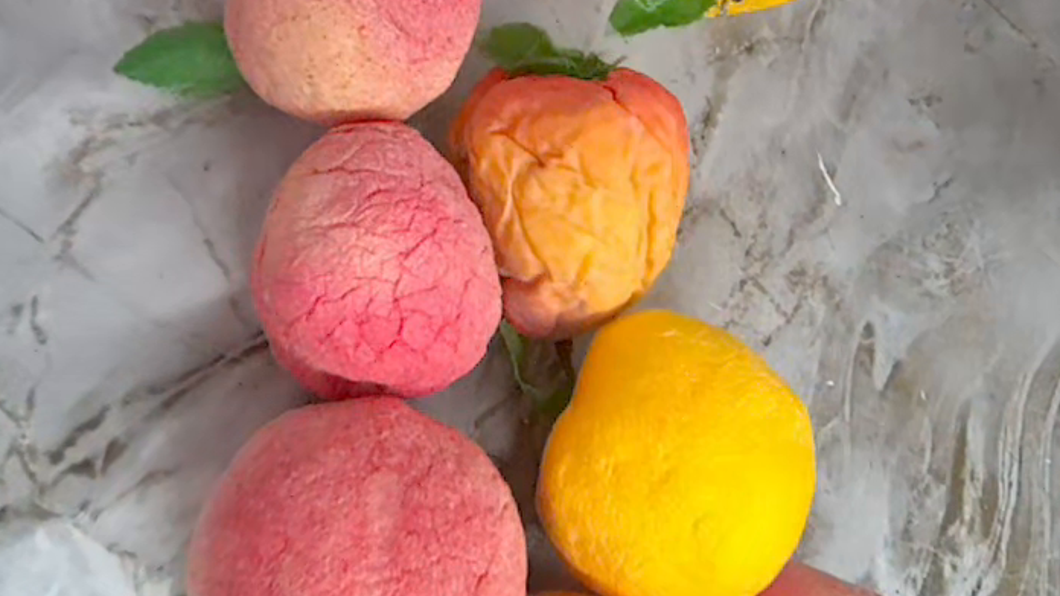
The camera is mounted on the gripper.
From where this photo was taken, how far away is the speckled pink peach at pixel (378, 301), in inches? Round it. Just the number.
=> 9
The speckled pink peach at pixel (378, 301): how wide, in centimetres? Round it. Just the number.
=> 5
